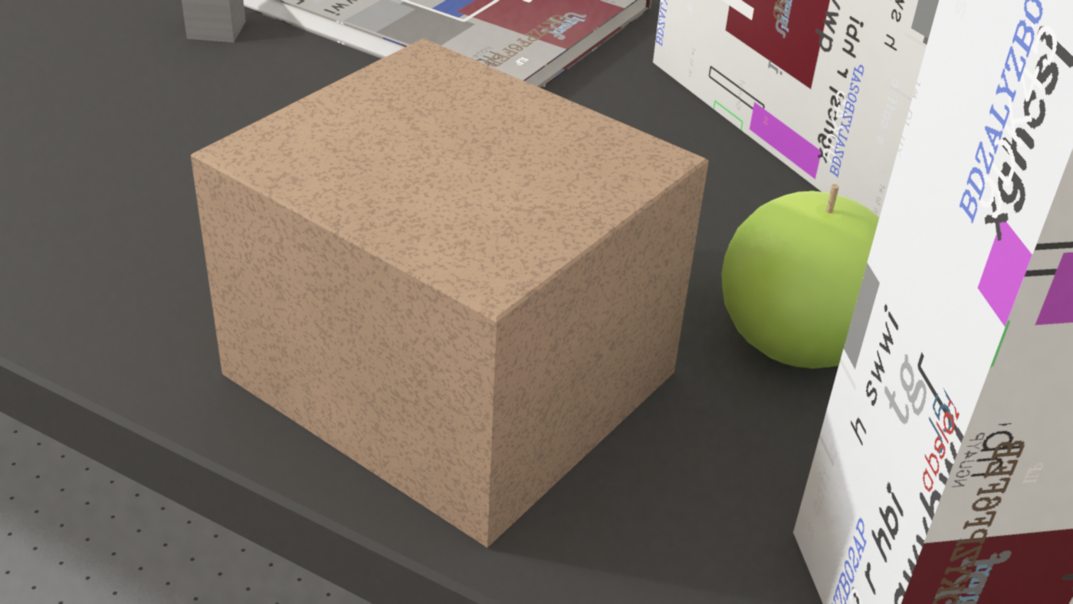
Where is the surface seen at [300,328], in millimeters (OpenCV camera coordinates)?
(-72, 8, 376)

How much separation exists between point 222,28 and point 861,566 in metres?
0.42

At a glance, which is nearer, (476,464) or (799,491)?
(476,464)

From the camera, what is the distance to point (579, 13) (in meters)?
0.63

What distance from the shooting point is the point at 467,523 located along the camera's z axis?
0.37 m

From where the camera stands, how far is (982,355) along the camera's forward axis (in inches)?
10.30

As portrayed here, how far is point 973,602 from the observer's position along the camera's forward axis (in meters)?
0.31

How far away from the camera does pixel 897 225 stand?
0.30m

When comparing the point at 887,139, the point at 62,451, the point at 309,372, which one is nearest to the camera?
the point at 309,372

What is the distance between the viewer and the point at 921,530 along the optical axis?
29.5 centimetres

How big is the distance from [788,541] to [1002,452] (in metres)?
0.11

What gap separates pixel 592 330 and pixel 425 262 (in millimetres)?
60

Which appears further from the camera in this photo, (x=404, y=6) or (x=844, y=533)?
(x=404, y=6)

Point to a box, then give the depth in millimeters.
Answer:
[449,275], 328 millimeters

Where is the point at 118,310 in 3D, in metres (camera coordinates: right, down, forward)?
(-0.151, 0.003, 0.447)

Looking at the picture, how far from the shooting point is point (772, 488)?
396mm

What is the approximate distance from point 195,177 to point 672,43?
0.29 meters

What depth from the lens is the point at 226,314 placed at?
0.40m
